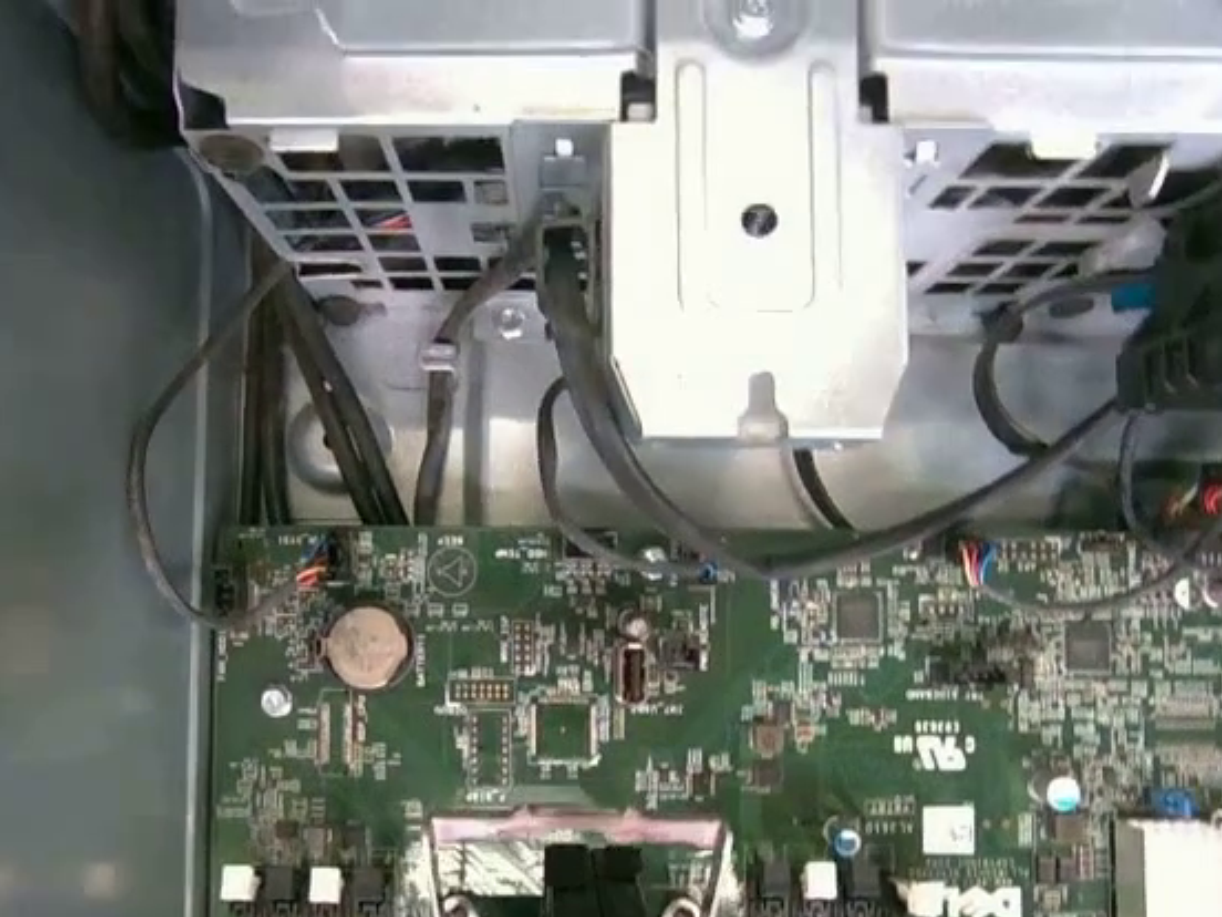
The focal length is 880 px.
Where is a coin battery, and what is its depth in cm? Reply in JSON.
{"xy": [370, 643], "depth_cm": 21.5}
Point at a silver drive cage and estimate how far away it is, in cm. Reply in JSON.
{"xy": [756, 222], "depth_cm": 14.5}
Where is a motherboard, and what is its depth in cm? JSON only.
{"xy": [567, 667], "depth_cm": 22.1}
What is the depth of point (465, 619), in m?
0.222
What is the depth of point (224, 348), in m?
0.225
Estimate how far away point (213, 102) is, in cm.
14.9
